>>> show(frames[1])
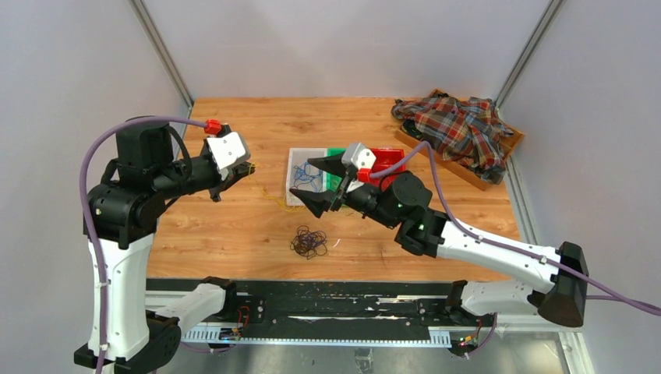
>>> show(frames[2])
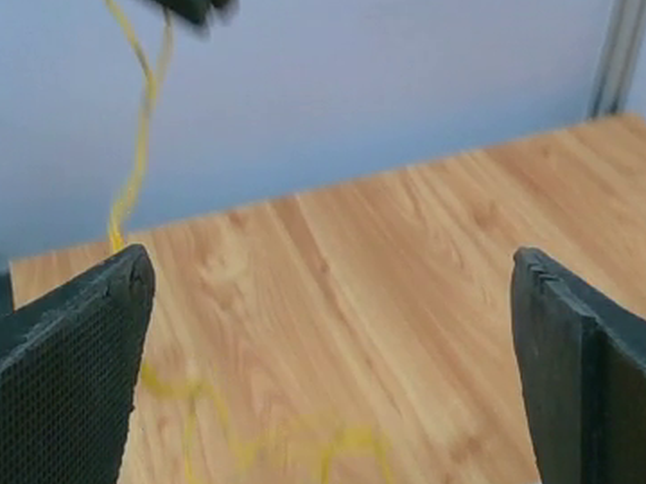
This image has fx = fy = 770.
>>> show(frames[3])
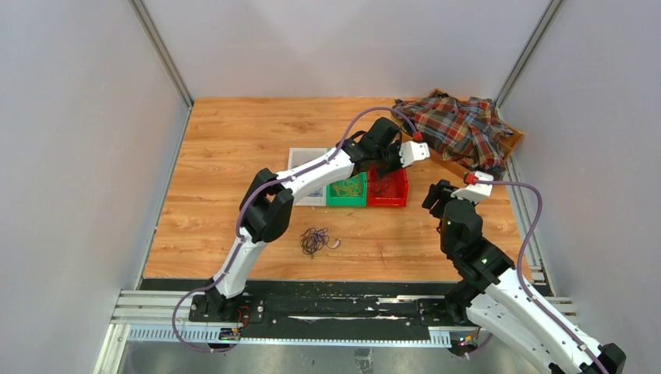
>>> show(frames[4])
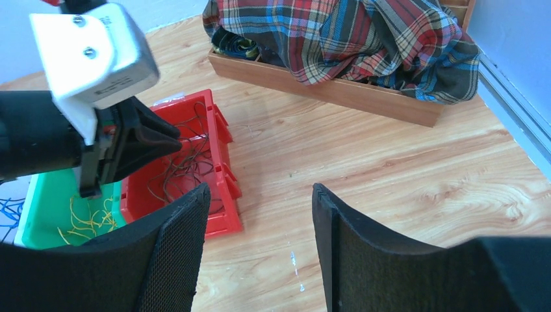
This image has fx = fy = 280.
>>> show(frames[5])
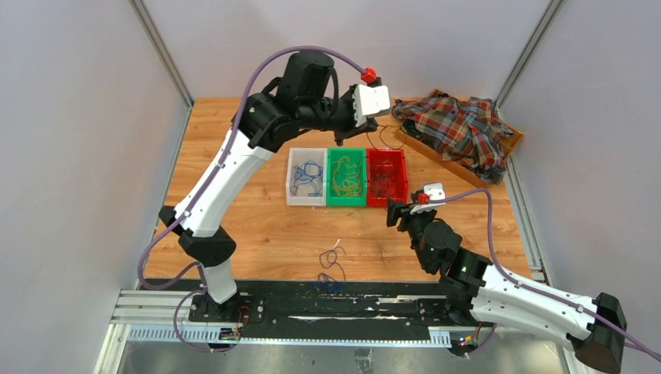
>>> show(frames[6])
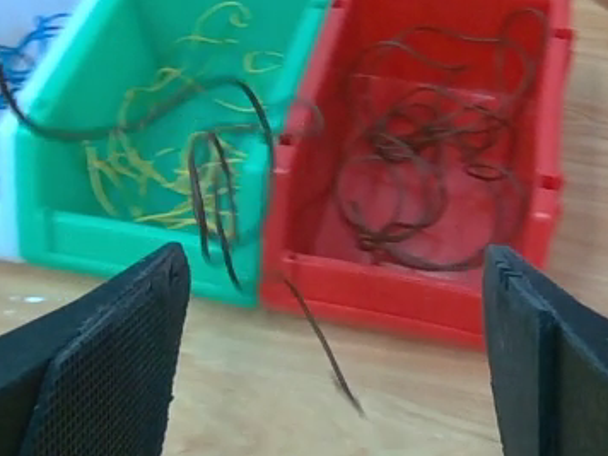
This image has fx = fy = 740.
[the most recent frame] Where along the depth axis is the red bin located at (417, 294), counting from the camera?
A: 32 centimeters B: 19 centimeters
A
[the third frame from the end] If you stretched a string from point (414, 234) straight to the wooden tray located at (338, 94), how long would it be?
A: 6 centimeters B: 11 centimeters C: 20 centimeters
C
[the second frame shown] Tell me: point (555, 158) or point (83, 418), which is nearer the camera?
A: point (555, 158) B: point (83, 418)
B
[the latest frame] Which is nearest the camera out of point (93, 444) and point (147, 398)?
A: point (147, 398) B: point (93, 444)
B
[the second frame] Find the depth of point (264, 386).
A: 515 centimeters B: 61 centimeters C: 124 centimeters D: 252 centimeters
B
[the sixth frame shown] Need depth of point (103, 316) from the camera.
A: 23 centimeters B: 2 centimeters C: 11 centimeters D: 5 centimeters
C
